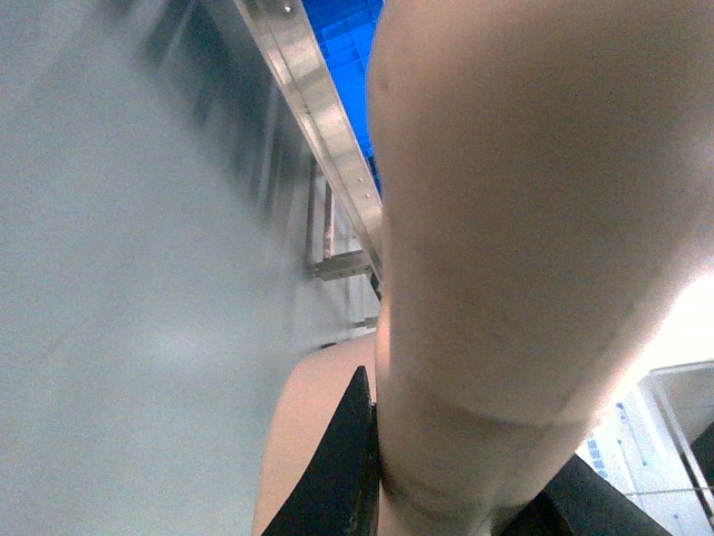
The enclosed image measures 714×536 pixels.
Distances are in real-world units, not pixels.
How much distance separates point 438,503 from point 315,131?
36.40 inches

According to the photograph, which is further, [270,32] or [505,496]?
[270,32]

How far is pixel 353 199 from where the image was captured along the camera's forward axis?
42.20 inches

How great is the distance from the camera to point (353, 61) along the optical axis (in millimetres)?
870

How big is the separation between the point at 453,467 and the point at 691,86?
0.170 ft

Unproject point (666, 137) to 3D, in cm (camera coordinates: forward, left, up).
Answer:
(4.0, -2.6, 1.2)

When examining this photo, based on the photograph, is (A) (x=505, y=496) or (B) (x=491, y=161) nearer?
(B) (x=491, y=161)

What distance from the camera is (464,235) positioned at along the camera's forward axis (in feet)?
0.153

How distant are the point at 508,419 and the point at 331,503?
2.6 cm

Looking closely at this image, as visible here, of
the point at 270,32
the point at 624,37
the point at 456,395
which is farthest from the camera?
the point at 270,32

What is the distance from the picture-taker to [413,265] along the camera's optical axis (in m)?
0.052

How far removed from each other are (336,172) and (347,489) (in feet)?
3.222

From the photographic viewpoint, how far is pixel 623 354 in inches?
2.07

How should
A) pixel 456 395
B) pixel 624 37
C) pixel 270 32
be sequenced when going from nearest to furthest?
pixel 624 37
pixel 456 395
pixel 270 32

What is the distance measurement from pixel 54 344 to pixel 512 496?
746 millimetres

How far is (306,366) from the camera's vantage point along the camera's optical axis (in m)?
0.131

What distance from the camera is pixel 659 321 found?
0.051 metres

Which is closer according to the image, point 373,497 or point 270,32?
point 373,497

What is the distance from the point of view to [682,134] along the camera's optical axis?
0.040 metres

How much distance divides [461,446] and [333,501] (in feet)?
0.062

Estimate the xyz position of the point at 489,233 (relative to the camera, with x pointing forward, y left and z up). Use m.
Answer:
(0.046, -0.012, 0.004)

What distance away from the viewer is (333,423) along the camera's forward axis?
0.076 m

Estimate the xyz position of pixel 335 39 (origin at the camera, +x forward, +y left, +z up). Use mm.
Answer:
(853, 60, 451)
